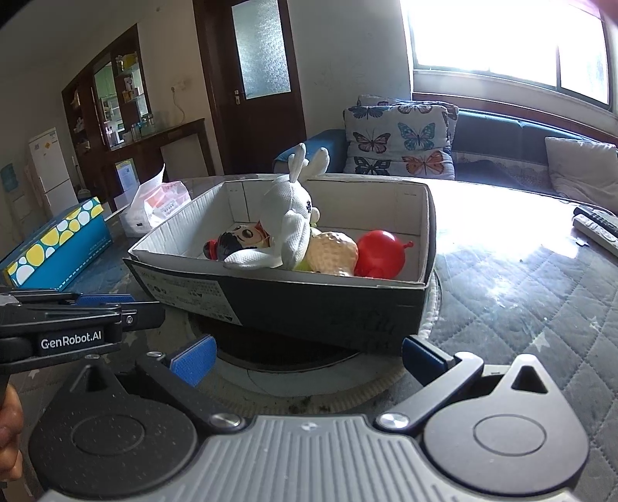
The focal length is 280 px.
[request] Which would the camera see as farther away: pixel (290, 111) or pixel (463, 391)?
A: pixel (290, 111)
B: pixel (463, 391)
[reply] A
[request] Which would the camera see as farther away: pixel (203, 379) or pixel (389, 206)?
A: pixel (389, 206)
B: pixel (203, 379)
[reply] A
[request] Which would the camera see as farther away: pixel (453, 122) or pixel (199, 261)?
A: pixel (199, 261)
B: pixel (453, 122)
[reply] B
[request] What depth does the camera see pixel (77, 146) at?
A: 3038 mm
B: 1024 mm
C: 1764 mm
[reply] A
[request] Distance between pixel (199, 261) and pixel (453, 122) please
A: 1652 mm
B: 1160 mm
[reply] A
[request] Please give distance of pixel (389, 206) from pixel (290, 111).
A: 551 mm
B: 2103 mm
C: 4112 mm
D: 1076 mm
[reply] B
